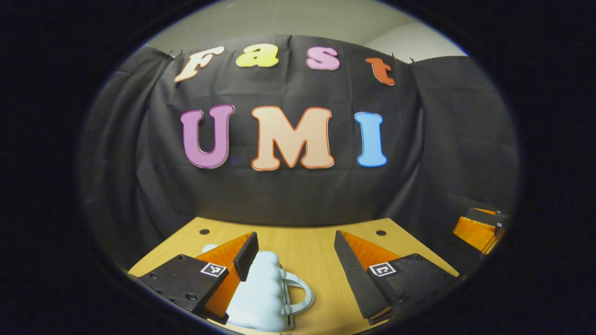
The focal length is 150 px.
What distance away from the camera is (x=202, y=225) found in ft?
1.938

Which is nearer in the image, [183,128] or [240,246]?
[240,246]

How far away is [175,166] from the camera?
1.846 feet

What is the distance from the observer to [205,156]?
0.565 m

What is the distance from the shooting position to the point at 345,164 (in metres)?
0.630

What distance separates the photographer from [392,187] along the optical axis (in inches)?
26.10

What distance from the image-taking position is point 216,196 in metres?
0.611

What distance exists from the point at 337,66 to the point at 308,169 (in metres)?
0.617

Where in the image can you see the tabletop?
(302,246)

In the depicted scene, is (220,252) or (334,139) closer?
(220,252)

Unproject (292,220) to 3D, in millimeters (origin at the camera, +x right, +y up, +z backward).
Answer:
(-22, -266, -658)

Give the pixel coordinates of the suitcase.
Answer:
(265,293)

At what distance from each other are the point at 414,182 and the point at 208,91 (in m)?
1.194

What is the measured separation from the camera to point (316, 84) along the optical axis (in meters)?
0.567

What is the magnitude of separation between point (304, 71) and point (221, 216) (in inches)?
34.94

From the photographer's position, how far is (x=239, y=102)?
0.548m

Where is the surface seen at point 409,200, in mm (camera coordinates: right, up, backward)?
(631, -196, -648)

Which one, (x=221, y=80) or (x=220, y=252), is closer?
(x=220, y=252)

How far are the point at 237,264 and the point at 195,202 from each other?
0.726 m
